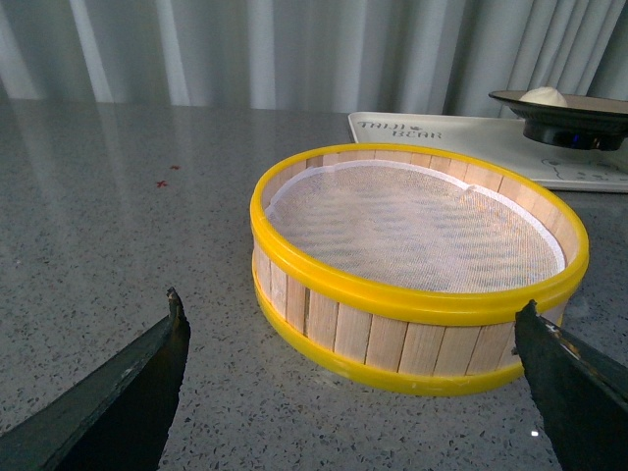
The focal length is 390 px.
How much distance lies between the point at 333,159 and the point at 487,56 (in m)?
0.486

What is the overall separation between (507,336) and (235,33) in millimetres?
660

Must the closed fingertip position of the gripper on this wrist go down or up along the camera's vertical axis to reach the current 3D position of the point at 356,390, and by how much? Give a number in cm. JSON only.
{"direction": "down", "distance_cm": 5.8}

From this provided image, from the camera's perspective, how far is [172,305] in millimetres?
109

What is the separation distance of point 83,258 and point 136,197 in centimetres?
10.8

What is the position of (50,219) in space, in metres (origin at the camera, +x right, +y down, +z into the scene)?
(-0.237, -0.020, 0.350)

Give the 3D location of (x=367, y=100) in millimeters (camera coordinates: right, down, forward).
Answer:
(97, -254, 705)

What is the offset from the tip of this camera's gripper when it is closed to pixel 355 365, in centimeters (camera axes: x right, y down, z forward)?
(1.3, 4.4, 10.5)

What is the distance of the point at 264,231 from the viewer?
0.737 ft

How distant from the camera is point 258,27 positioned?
25.22 inches

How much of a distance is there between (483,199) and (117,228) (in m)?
0.316

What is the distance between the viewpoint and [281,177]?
30.6 cm

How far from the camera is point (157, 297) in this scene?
26.5 cm

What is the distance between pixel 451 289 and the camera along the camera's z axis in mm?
242

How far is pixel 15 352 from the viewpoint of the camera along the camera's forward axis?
0.722 ft

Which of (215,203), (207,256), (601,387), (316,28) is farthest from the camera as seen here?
(316,28)

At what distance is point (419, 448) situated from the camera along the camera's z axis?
7.18 inches

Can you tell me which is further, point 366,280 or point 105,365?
point 366,280

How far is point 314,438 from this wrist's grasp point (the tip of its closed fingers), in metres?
0.110

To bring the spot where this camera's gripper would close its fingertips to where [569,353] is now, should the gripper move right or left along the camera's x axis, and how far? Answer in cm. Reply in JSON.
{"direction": "right", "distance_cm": 4.4}

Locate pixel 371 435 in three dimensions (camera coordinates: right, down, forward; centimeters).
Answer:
(2.8, 9.3, 18.8)

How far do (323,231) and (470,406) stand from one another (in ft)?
0.498

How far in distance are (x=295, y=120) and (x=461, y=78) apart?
1.017 ft

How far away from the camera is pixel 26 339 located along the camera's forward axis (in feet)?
0.753

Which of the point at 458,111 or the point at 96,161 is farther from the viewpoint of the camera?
the point at 458,111

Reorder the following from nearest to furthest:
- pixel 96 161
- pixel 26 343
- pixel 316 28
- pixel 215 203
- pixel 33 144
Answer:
pixel 26 343
pixel 215 203
pixel 96 161
pixel 33 144
pixel 316 28

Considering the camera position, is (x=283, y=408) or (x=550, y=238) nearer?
(x=283, y=408)
